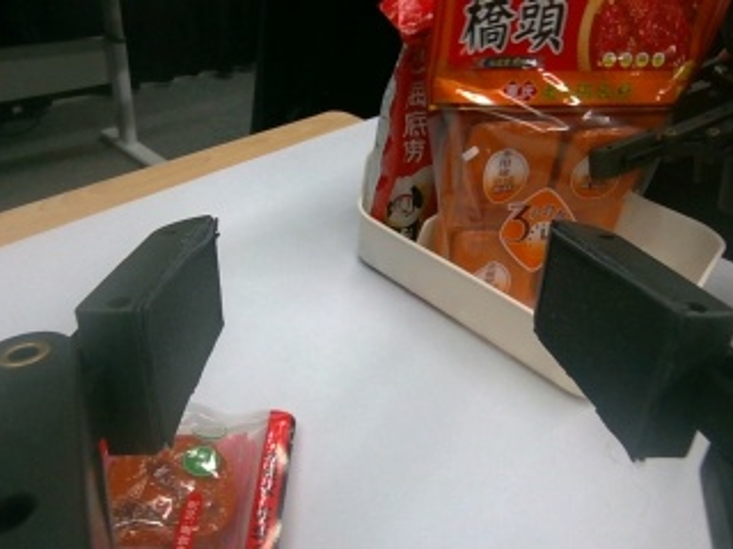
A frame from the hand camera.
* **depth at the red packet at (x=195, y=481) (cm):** 22.4
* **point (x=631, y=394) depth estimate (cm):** 8.2
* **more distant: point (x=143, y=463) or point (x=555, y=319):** point (x=143, y=463)
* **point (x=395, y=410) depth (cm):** 30.3
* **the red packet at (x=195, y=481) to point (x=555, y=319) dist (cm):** 19.0
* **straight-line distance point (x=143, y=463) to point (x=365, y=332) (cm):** 16.7
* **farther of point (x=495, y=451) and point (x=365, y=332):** point (x=365, y=332)
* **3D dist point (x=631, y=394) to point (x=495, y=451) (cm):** 22.9
